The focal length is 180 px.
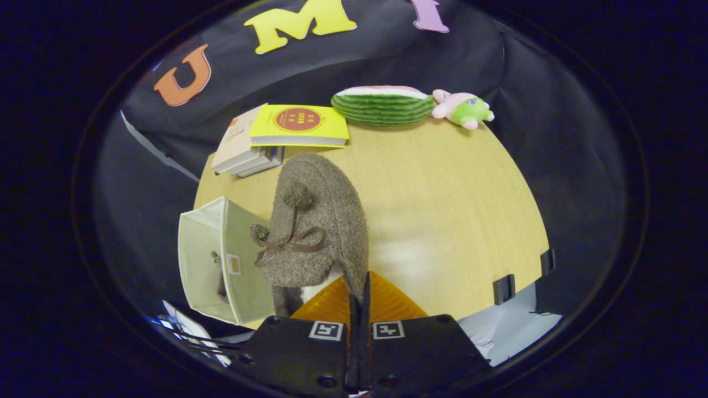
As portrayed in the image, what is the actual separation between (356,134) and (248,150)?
0.327 metres

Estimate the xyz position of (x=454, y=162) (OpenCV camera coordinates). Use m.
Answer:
(0.259, -0.136, 0.437)

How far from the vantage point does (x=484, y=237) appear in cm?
33.5

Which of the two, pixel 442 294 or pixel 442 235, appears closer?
pixel 442 294

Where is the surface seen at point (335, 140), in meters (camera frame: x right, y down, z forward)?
(-0.069, -0.209, 0.468)

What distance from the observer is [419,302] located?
0.297 m

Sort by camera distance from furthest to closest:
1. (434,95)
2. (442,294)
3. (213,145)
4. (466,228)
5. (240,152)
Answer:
(213,145) → (434,95) → (240,152) → (466,228) → (442,294)

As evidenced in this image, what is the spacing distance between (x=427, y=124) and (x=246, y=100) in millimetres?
703

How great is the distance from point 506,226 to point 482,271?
14.5cm

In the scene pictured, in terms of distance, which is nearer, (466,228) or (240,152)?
(466,228)

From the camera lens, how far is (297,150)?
1.750 ft

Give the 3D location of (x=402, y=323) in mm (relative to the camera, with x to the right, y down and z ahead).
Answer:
(20, 63, 67)

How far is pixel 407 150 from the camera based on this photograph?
473 millimetres

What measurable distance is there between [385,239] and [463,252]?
0.175m

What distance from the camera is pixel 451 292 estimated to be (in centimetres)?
29.3

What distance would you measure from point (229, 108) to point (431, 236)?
89.3 centimetres

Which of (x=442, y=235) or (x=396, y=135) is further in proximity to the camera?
(x=396, y=135)

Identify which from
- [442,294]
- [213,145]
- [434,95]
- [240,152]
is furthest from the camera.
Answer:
[213,145]

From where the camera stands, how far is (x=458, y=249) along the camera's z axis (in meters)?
0.334

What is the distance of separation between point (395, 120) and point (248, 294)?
587 mm

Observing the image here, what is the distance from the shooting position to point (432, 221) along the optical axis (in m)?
0.374

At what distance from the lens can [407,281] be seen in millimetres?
318

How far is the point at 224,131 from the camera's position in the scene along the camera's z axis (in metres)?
0.587
